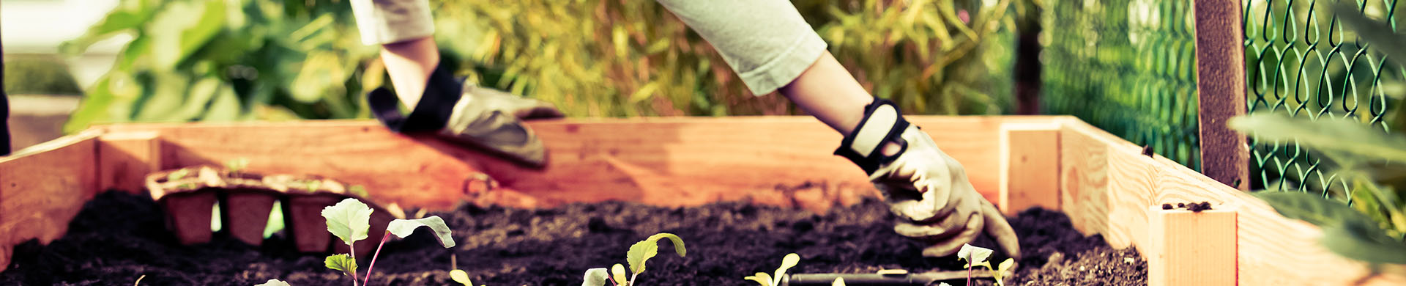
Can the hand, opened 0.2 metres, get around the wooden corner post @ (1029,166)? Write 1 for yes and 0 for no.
1
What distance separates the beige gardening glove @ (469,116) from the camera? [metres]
Approximately 1.56 metres
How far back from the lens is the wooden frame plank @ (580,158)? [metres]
Approximately 1.64 metres
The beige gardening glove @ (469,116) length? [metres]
Approximately 0.26 metres
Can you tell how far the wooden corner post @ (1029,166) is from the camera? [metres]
Approximately 1.49 metres
